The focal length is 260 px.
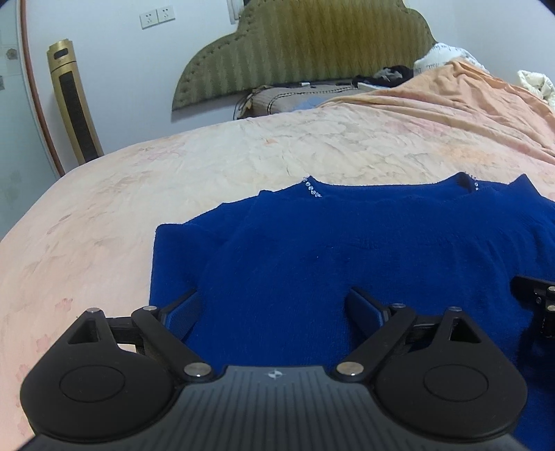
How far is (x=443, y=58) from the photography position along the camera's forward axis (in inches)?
21.21

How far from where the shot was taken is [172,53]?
985 millimetres

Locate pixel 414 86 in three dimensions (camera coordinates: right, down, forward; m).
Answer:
(0.397, -0.409, 0.575)

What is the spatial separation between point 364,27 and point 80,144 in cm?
162.9

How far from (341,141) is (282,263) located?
278mm

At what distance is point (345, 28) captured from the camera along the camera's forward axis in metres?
1.10

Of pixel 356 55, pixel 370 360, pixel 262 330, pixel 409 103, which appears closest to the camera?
pixel 370 360

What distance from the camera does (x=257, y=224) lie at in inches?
8.06

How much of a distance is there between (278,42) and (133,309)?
1.38 m

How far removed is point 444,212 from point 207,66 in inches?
49.63

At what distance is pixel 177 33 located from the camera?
93.3cm

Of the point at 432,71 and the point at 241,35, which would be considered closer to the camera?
the point at 432,71

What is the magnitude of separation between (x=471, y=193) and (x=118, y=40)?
1466mm

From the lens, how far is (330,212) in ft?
0.70

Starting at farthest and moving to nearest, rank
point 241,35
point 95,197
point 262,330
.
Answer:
1. point 241,35
2. point 95,197
3. point 262,330

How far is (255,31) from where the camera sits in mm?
1012

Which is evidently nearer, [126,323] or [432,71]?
[126,323]

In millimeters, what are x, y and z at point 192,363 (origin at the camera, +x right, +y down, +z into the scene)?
(-23, 36, 63)

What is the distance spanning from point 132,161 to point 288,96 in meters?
0.67

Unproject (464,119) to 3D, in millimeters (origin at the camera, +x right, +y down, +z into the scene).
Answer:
(375, -222, 376)

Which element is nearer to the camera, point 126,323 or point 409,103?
point 126,323

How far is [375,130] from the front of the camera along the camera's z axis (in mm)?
402

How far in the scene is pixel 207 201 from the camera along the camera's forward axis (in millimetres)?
274
